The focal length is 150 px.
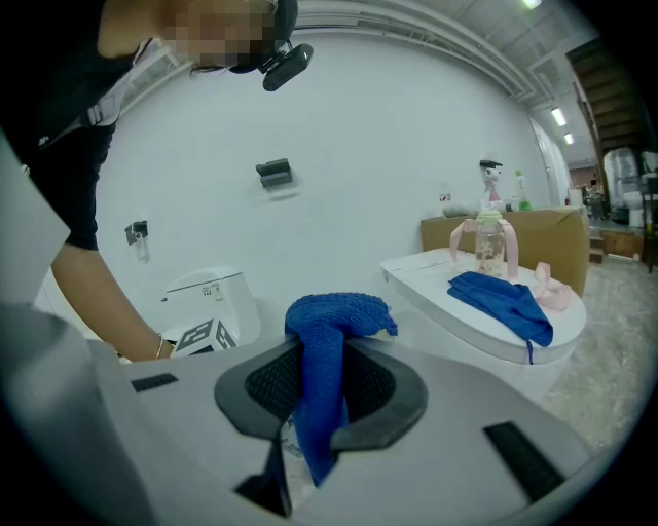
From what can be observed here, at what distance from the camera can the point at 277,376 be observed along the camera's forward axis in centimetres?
7.0

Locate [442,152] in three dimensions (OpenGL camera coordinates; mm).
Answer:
(854, 788, -843)

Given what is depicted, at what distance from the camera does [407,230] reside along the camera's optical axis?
2.930 feet

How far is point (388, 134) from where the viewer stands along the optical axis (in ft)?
2.64

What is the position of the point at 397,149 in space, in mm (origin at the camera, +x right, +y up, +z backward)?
(457, 709, -822)

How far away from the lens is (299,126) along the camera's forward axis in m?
0.76

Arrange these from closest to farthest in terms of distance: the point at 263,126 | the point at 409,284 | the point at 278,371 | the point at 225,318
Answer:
1. the point at 278,371
2. the point at 409,284
3. the point at 225,318
4. the point at 263,126

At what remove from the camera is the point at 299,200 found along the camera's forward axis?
0.82 meters

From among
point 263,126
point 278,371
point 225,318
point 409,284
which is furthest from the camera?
point 263,126

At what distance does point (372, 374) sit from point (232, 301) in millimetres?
645

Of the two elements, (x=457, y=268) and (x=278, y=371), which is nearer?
(x=278, y=371)

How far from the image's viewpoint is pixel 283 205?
0.82m

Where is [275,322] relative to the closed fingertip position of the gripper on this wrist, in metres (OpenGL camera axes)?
(-0.316, -0.342, -0.810)

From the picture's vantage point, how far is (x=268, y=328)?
921 mm

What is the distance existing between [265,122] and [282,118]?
105 mm

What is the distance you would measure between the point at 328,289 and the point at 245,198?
719 millimetres

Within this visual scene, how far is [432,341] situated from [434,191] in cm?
93.2

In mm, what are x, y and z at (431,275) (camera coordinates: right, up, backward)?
(344, -53, -449)

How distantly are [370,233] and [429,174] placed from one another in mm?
610

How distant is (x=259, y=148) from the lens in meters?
0.76

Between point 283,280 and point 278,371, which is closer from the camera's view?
point 278,371

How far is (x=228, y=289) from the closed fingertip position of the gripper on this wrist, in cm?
59.9

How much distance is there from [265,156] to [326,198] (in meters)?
0.44

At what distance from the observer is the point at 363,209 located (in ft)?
2.80

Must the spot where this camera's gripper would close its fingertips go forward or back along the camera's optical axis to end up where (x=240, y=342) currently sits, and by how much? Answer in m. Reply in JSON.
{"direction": "forward", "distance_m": 0.394}

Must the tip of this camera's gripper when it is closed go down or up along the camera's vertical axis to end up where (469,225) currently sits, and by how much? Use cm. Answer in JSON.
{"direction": "up", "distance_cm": 15.2}

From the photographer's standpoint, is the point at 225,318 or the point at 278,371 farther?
the point at 225,318
